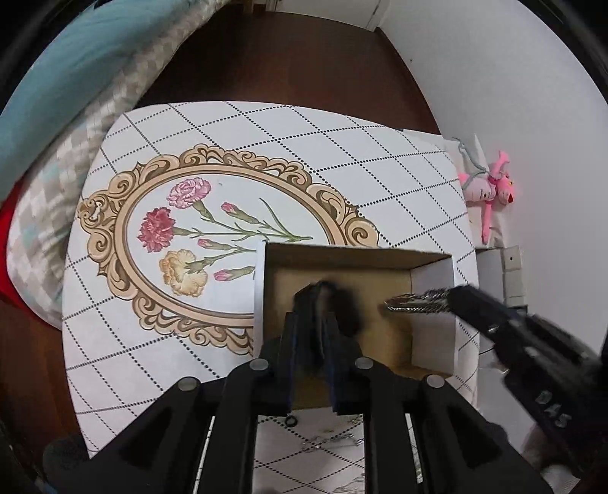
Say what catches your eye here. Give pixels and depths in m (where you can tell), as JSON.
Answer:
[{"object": "white diamond-patterned tabletop", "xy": [342, 152], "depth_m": 0.270}, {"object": "open brown cardboard box", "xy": [342, 266]}]

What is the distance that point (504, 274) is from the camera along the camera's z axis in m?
0.591

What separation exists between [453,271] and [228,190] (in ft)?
0.782

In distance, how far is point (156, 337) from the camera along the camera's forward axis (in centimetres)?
18.3

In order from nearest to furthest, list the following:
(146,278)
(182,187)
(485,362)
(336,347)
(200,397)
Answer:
(200,397)
(336,347)
(146,278)
(182,187)
(485,362)

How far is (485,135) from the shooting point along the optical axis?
60.4 cm

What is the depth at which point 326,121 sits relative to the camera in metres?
0.277

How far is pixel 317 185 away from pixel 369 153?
3.76 inches

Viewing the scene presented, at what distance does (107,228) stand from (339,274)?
0.264m

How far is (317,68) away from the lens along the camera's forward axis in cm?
91.6

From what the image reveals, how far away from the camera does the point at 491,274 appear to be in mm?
654

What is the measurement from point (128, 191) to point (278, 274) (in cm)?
20.0

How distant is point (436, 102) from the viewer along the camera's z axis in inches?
33.32

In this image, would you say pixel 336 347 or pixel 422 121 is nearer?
pixel 336 347

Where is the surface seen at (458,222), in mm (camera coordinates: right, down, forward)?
(229, -54, 293)

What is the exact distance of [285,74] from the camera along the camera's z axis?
85.7 centimetres

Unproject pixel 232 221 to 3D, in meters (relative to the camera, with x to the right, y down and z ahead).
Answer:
(-0.073, -0.037, 0.223)
